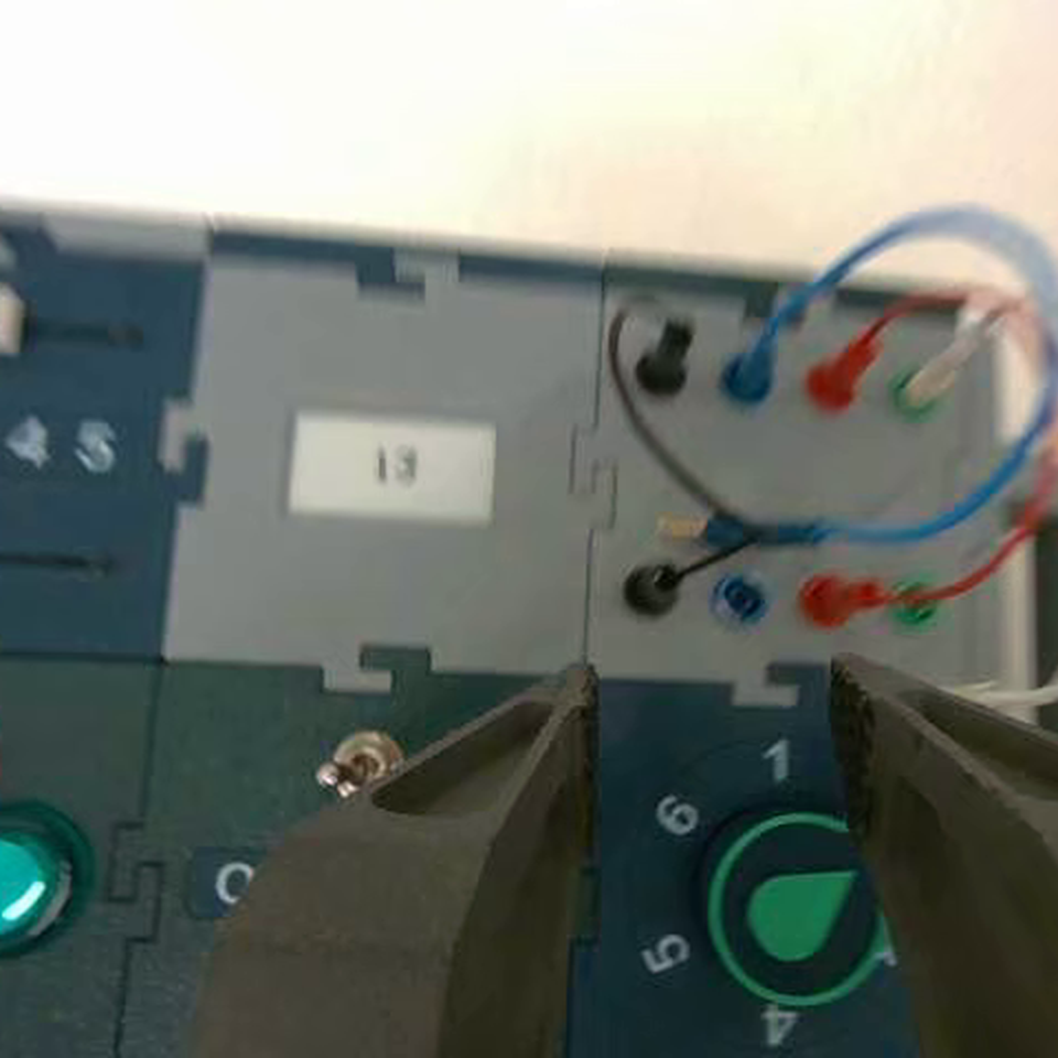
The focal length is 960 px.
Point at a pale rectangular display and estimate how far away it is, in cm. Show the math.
Pixel: (378, 468)
Opposite edges: (291, 462), (493, 473)
Size in the image = sqrt((493 - 291)**2 + (473 - 462)**2) = 202 px
True size ~ 4.9 cm
Distance from the camera = focal length * true size / size in the image = 960 * 4.9 / 202 = 23.3 cm
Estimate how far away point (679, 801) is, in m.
0.232
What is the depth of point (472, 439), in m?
0.240
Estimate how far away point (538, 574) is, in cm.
23.7
